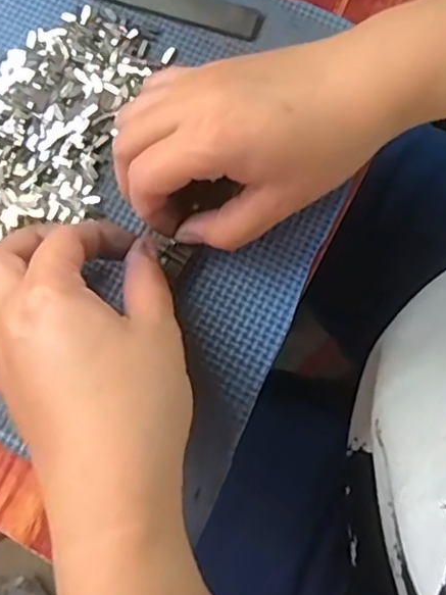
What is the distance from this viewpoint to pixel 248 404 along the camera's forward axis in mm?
303

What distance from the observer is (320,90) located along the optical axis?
0.810 feet

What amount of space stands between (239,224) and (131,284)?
5.5 cm

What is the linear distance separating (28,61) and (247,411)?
0.216 meters

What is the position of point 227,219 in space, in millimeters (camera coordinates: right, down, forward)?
(1, -35, 279)

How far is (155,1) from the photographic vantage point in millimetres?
334

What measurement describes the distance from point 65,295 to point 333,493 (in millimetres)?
297

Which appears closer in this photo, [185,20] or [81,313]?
[81,313]

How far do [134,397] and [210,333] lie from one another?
0.293 feet

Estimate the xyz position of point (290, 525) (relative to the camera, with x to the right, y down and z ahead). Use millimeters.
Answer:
(45, 152, 457)

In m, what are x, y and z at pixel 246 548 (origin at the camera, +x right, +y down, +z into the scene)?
(0.015, 0.165, 0.450)

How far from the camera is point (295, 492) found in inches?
18.07

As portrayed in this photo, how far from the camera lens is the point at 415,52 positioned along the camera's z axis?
0.249 m

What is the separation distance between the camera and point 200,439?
0.983 ft

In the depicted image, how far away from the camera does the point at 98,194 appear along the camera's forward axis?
1.046ft

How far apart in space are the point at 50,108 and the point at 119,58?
4.7cm

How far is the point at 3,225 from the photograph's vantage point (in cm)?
31.4

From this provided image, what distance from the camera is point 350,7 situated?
339mm

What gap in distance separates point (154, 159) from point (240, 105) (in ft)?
0.143

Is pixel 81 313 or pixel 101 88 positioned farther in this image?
pixel 101 88
